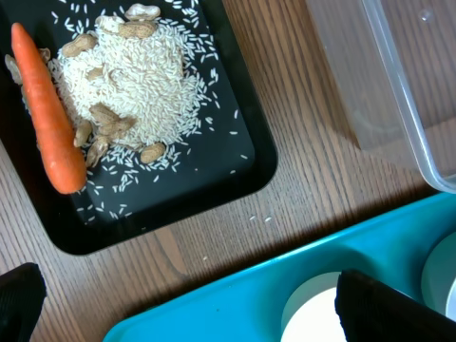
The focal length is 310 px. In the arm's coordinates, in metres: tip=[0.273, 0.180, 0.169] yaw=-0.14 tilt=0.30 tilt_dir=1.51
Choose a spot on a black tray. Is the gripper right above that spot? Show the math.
Black tray: pixel (195, 189)
Spot straight below the gripper: (194, 180)
Error right in the image ~ 0.001 m
Error up in the image ~ -0.008 m
Image right, in the arm's axes = (cos(yaw), sin(yaw)) = (cos(-0.14), sin(-0.14)) = (0.990, -0.140)
Image up, in the arm's axes = (-sin(yaw), cos(yaw)) = (0.140, 0.990)
Move = error right * image right + error up * image up = 0.001 * (0.990, -0.140) + (-0.008) * (0.140, 0.990) = (0.000, -0.008) m
New position = tip + move = (0.273, 0.180) + (0.000, -0.008) = (0.273, 0.172) m
Distance to move = sqrt(0.000**2 + (-0.008)**2) = 0.008 m
Lined up (within 0.02 m)? 0.008 < 0.02, so yes
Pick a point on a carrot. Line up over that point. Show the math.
Carrot: pixel (62, 156)
Spot straight below the gripper: (194, 180)
Error right in the image ~ -0.103 m
Error up in the image ~ 0.022 m
Image right, in the arm's axes = (cos(yaw), sin(yaw)) = (cos(-0.14), sin(-0.14)) = (0.990, -0.140)
Image up, in the arm's axes = (-sin(yaw), cos(yaw)) = (0.140, 0.990)
Move = error right * image right + error up * image up = -0.103 * (0.990, -0.140) + 0.022 * (0.140, 0.990) = (-0.099, 0.036) m
New position = tip + move = (0.273, 0.180) + (-0.099, 0.036) = (0.174, 0.216) m
Distance to move = sqrt((-0.099)**2 + 0.036**2) = 0.105 m
Already lined up (within 0.02 m)? 0.105 >= 0.02, so no
